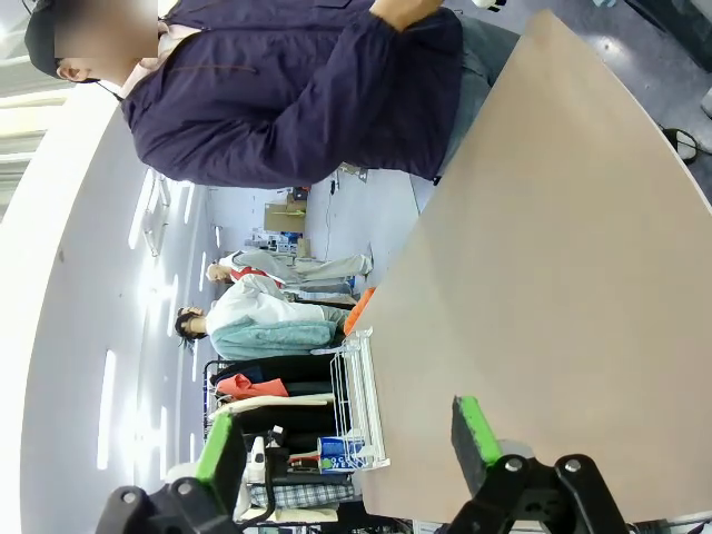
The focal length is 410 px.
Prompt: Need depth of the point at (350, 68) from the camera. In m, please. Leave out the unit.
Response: 0.532

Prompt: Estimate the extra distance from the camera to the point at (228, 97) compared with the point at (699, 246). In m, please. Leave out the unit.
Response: 0.362

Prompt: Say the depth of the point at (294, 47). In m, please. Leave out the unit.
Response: 0.597

